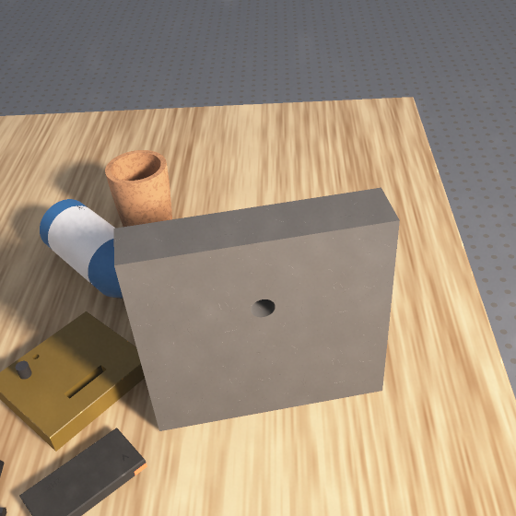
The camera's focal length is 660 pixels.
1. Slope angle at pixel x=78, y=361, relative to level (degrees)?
0 deg
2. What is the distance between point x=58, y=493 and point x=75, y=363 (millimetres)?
100 millimeters
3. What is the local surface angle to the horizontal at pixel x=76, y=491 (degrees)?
0 deg
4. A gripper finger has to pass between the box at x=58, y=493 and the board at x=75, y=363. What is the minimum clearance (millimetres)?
19 millimeters
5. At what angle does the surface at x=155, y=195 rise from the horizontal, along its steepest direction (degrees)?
87 deg
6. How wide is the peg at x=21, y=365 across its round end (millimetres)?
9 millimeters
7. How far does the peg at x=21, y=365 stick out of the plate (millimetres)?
10 millimeters
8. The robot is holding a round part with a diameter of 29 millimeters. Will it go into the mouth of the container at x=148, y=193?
yes
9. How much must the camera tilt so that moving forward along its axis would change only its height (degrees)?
49 deg
